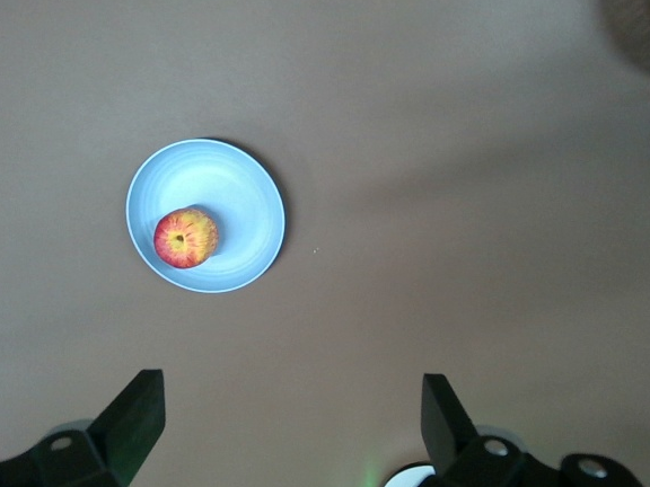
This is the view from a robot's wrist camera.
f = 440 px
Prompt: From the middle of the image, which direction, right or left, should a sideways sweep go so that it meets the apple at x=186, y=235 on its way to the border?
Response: left

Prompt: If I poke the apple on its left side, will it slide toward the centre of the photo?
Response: yes

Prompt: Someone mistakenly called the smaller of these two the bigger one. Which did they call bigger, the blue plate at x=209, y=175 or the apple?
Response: the apple

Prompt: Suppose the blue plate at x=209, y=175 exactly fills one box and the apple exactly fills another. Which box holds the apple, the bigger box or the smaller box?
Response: the smaller box

